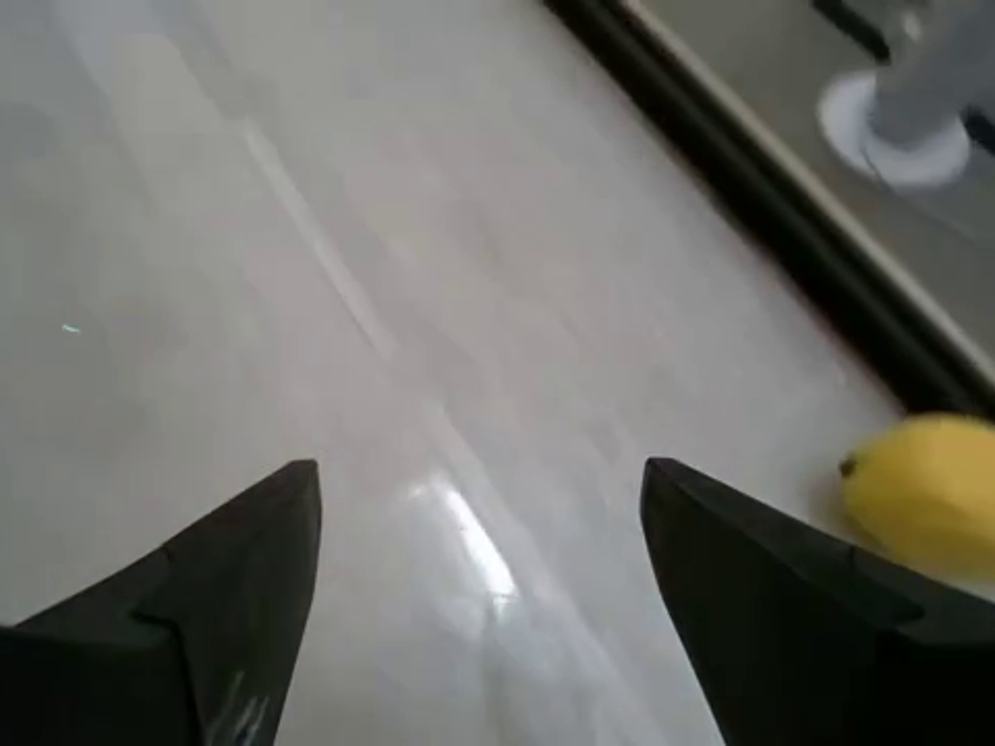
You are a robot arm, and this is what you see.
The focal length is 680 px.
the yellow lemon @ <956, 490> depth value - 9 in
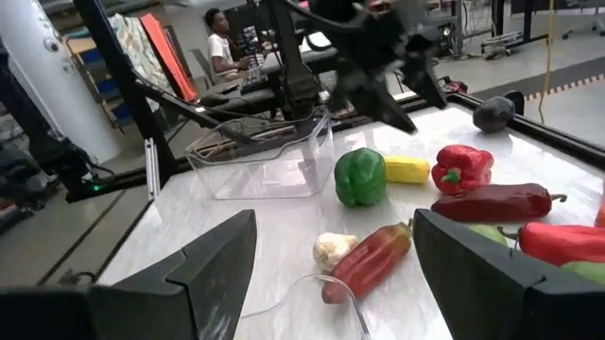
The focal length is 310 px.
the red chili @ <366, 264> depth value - 12 in
